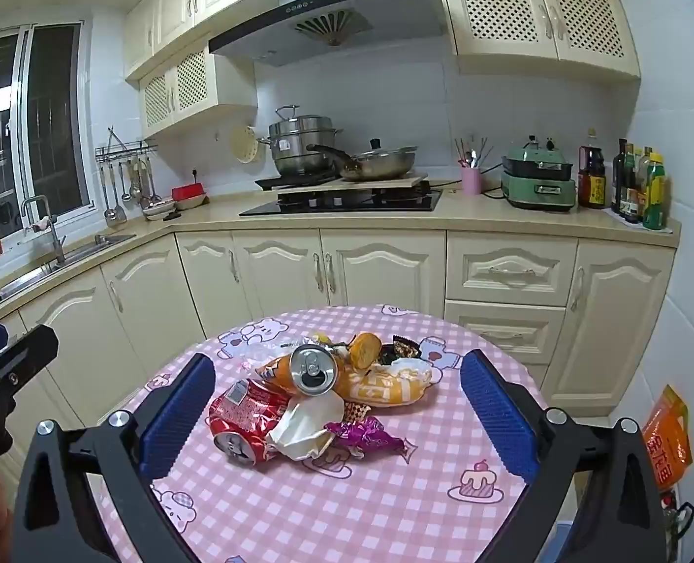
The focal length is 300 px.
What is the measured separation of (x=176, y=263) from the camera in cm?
133.4

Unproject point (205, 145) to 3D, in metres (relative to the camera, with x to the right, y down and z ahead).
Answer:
(-0.938, -0.893, 1.711)

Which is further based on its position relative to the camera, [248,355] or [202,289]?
[202,289]

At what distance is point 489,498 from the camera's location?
207 mm

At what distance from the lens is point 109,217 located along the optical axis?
54.13 inches

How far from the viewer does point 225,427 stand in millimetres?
267

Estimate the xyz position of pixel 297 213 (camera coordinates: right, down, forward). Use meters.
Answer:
(-0.177, -0.241, 1.052)

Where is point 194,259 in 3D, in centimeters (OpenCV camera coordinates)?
(-72.2, -9.7, 131.0)

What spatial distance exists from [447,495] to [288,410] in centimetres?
18.8

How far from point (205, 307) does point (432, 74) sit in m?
1.567

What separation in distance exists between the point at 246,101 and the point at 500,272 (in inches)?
58.63

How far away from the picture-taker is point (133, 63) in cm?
114.2

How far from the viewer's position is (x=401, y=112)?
1.219m

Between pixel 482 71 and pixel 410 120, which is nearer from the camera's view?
pixel 482 71

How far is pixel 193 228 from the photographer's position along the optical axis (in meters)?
1.238

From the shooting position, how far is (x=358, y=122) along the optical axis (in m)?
1.315

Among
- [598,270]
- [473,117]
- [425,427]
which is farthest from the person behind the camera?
[473,117]

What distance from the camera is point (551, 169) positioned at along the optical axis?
719 mm

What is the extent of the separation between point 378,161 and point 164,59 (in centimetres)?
145.6

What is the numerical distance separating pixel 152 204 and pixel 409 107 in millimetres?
1620

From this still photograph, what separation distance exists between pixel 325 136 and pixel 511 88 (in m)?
0.864

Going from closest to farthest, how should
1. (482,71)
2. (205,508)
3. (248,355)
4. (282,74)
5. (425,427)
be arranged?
(205,508) < (425,427) < (248,355) < (482,71) < (282,74)

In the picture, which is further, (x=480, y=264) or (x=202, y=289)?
(x=202, y=289)
